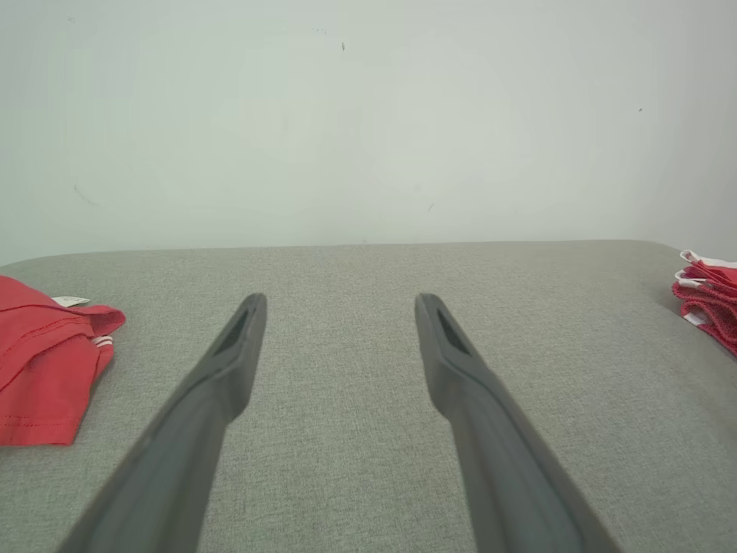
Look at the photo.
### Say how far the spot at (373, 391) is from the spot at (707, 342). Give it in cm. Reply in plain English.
From the spot at (373, 391) to the spot at (707, 342) it is 36.4cm.

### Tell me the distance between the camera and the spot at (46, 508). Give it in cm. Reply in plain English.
The z-distance from the camera to the spot at (46, 508) is 19.2cm.

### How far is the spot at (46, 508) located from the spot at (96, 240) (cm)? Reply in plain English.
In the real scene, the spot at (46, 508) and the spot at (96, 240) are separated by 49.2cm, point to point.

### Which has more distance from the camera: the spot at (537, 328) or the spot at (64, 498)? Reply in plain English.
Ranking the spot at (64, 498) and the spot at (537, 328) by depth, the farther comes out as the spot at (537, 328).

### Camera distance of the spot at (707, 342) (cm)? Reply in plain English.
The spot at (707, 342) lies at roughly 40.5cm from the camera.

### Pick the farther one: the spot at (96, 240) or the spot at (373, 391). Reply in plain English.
Between the spot at (96, 240) and the spot at (373, 391), the more distant from the lens is the spot at (96, 240).

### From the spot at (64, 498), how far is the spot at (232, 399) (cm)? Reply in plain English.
The spot at (232, 399) lies at a distance from the spot at (64, 498) of about 21.1cm.

